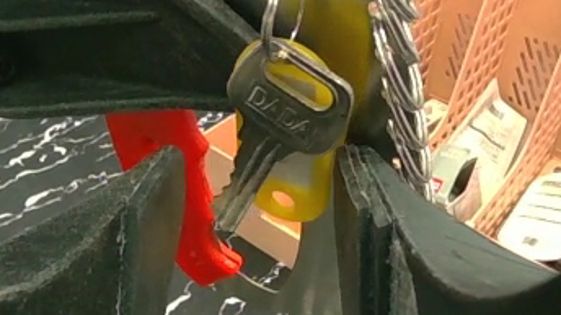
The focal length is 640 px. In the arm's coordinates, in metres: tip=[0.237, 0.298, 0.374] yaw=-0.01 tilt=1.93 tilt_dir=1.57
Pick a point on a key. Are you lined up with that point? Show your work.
Key: pixel (289, 111)
Where the gripper would land if lowered vertically: (258, 156)
Error right in the image ≈ 0.006 m
Error up in the image ≈ -0.009 m, after correcting for the viewing angle (in raw pixels, the point is above the landing spot)
Image right, in the arm's axes = (cos(yaw), sin(yaw)) = (cos(-0.01), sin(-0.01)) = (1.000, -0.010)
Image up, in the arm's axes = (-sin(yaw), cos(yaw)) = (0.010, 1.000)
Move = error right · image right + error up · image up = 0.006 · (1.000, -0.010) + (-0.009) · (0.010, 1.000) = (0.006, -0.009) m
New position = tip + move = (0.237, 0.298) + (0.006, -0.009) = (0.243, 0.289) m
Length of the move = √(0.006² + (-0.009)²) = 0.011 m
Lined up (within 0.02 m)? 0.011 < 0.02, so yes
